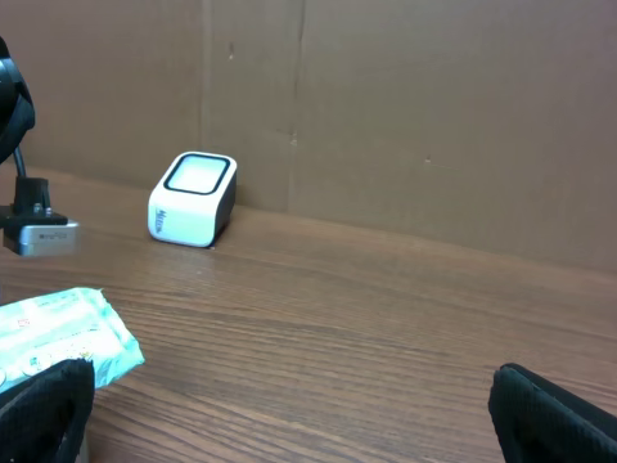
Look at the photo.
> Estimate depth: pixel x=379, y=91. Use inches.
Somewhere near 21.8 inches.
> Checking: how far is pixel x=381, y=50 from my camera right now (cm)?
Roughly 53.5 centimetres.
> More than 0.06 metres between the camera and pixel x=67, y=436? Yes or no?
Yes.
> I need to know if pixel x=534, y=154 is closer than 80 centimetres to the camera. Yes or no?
Yes.
